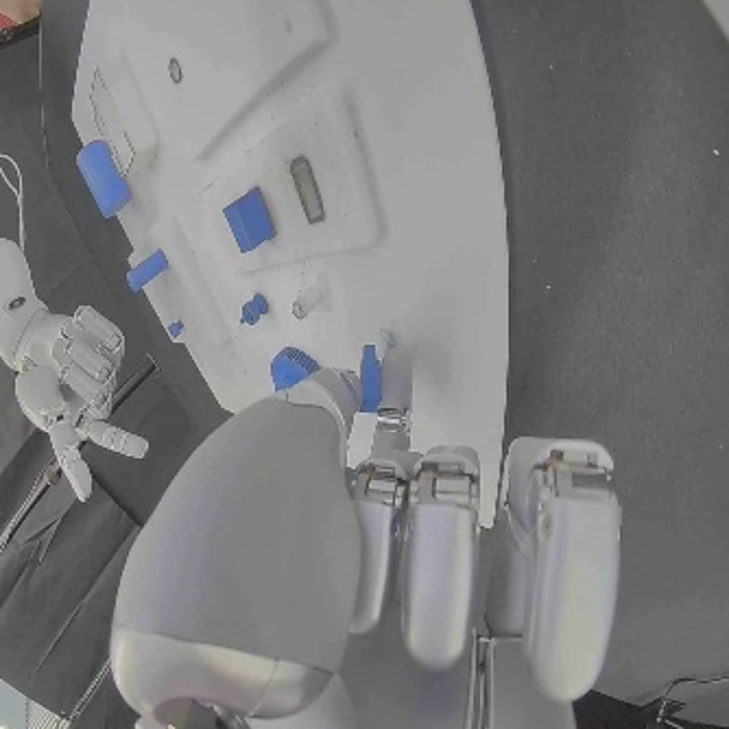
what is distance of the point at column 116, row 269 to the camera Answer: 37.4 cm
Let me know the depth of the point at column 173, row 361. Answer: 43.6 cm
In this picture, how far from the camera is the point at column 177, row 280? Answer: 22.6 cm
Depth estimate for the point at column 188, row 112, please. Answer: 12.6 cm
Is the point at column 81, row 417 in excess of 9 cm from the lens? Yes or no? Answer: yes
